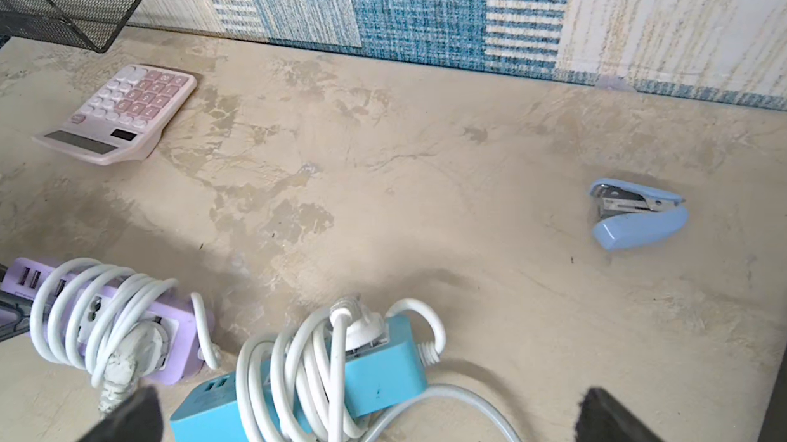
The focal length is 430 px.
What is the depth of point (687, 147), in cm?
34.7
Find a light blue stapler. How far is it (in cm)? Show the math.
Location: (642, 214)
Edge pixels: (637, 184), (642, 245)
Size in pixels = sqrt((642 - 637)^2 + (245 - 184)^2) = 61 px
Actual size: about 4.2 cm
Distance from the camera = focal length * actual size / size in pixels = 430 * 4.2 / 61 = 29.6 cm
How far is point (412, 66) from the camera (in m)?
0.457
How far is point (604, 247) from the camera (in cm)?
32.3
